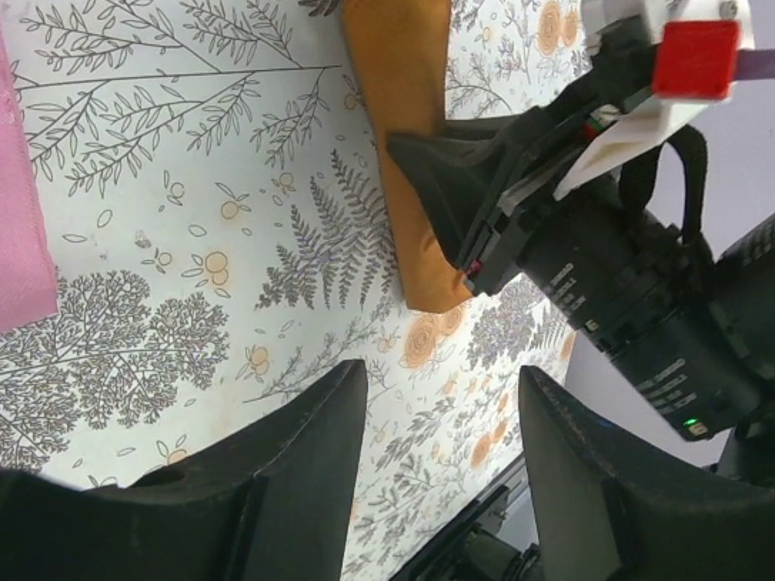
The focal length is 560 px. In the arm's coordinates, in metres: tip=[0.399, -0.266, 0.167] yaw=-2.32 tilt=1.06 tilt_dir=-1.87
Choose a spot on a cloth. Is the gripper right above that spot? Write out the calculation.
Cloth: at (397, 3)
Spot straight below the gripper: (131, 262)
Offset right in the picture ~ 0.125 m
Offset up in the picture ~ 0.089 m
Picture right, in the arm's axes = (cos(yaw), sin(yaw)) = (cos(-2.32), sin(-2.32)) = (-0.681, -0.732)
Picture up, in the arm's axes = (-sin(yaw), cos(yaw)) = (0.732, -0.681)
Move = offset right * picture right + offset up * picture up = 0.125 * (-0.681, -0.732) + 0.089 * (0.732, -0.681) = (-0.020, -0.152) m
Goal = tip + move = (0.399, -0.266) + (-0.020, -0.152) = (0.379, -0.418) m
Length of the move = sqrt((-0.020)**2 + (-0.152)**2) = 0.153 m
Lined up (within 0.02 m)? 0.153 >= 0.02, so no
